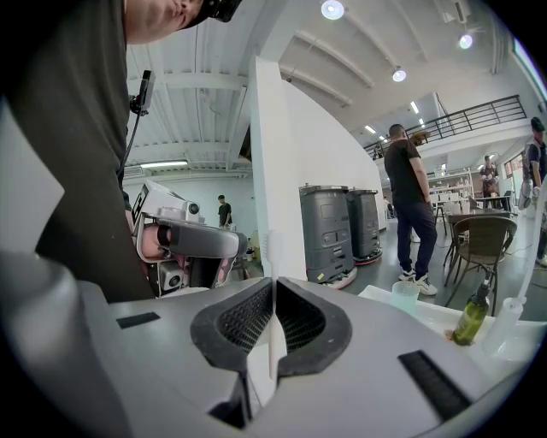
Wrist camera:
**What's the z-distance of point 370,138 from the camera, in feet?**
18.8 feet.

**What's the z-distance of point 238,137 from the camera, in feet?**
7.1 feet.

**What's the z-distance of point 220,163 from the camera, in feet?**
12.0 feet.

